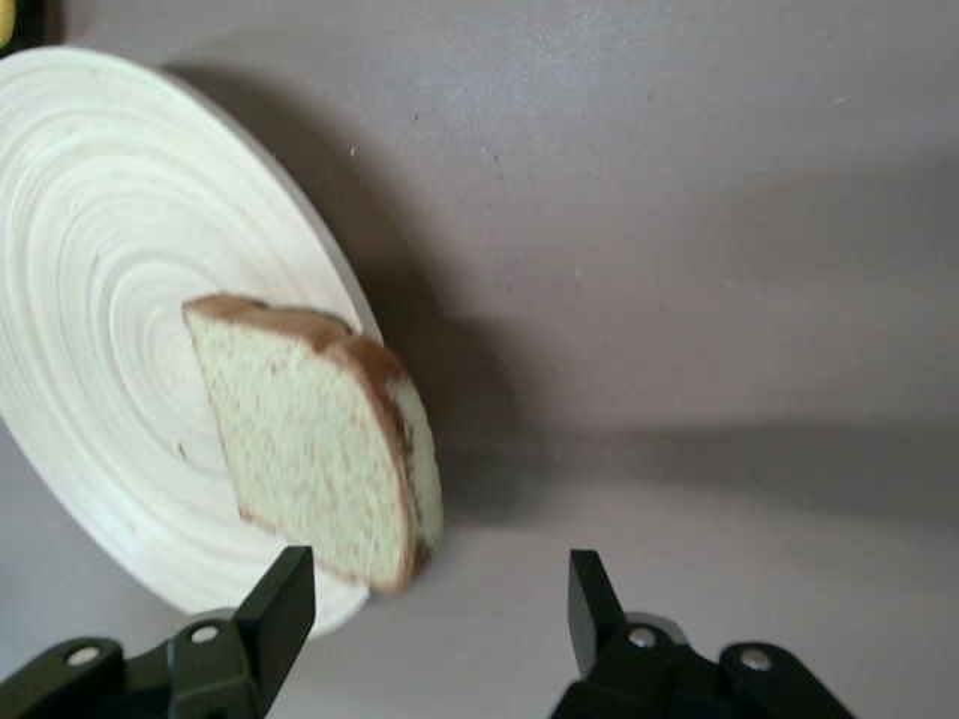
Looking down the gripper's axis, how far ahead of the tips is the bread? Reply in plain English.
Only counting the approach direction, the bread is forward of the fingertip plane by 5.5 centimeters.
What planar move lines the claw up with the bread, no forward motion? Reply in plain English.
Relative to where the gripper currently aims, the bread lies 5.1 centimeters left and 2.4 centimeters up.
